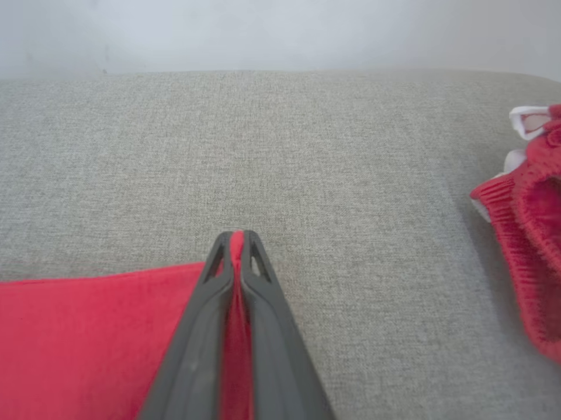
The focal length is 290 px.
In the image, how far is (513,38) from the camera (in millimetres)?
373

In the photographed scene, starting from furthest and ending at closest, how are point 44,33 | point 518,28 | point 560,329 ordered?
point 518,28 > point 44,33 > point 560,329

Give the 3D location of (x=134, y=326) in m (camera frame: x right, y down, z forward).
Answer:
(-0.061, 0.049, 0.109)

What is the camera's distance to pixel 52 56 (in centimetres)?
33.7

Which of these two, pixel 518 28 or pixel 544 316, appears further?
pixel 518 28

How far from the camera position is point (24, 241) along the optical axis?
126 millimetres

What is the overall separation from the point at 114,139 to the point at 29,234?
0.247ft

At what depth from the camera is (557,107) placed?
143 mm

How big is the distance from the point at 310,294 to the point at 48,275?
0.121 m

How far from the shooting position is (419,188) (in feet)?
0.558

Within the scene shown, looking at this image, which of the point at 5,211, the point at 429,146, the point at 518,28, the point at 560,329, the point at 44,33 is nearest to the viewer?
the point at 560,329

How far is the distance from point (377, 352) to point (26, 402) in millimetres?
141

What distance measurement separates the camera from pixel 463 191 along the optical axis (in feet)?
0.566

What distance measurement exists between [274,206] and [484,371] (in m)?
0.116

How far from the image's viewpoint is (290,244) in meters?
0.140

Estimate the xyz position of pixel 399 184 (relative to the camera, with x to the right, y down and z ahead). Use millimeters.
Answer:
(66, -14, 170)

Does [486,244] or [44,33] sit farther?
[44,33]

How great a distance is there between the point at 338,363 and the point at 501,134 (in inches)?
7.63

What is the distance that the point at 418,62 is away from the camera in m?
0.390

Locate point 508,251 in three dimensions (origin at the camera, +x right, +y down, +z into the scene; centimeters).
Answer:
(10.0, 1.8, 13.4)

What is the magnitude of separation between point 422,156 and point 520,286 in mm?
89

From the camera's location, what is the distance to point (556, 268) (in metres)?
0.118

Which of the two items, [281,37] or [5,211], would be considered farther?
[281,37]
